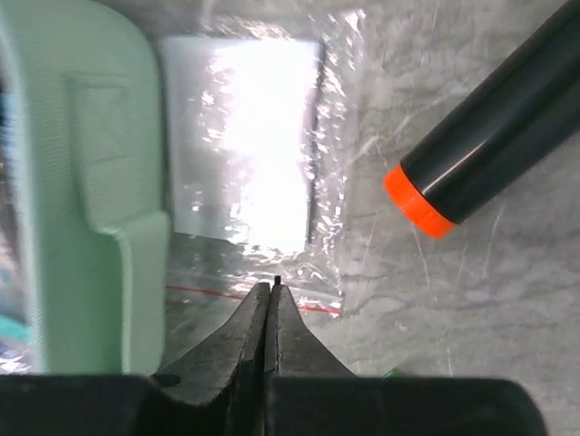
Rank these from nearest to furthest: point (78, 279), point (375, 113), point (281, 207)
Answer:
point (78, 279) → point (375, 113) → point (281, 207)

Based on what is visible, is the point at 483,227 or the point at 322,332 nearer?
the point at 483,227

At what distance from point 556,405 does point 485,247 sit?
0.082 m

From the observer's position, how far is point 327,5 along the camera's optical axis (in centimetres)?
18.6

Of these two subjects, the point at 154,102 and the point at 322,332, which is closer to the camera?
the point at 154,102

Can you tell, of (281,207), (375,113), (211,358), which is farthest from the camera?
(281,207)

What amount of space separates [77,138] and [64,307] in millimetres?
61

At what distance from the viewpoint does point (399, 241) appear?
0.670 ft

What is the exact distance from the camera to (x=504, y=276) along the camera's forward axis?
0.644 feet

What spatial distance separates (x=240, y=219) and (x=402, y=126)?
0.085m

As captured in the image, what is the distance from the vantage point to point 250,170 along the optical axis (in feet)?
0.700

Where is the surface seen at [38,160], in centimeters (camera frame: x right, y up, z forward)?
(-7.9, 1.8, 14.7)

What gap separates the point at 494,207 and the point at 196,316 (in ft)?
0.504

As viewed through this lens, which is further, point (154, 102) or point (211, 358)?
point (154, 102)

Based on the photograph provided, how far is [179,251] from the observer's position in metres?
0.235

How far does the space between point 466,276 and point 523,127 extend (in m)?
0.073

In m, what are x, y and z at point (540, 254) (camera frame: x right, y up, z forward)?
(0.103, -0.015, 0.191)

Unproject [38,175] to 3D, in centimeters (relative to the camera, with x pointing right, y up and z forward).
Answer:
(-8.0, 1.4, 14.8)

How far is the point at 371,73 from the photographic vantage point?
189 millimetres

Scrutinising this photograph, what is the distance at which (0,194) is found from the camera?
0.748 ft

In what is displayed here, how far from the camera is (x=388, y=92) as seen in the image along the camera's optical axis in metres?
0.189

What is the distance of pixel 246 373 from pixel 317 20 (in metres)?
0.154

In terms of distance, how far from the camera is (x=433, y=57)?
7.15 inches
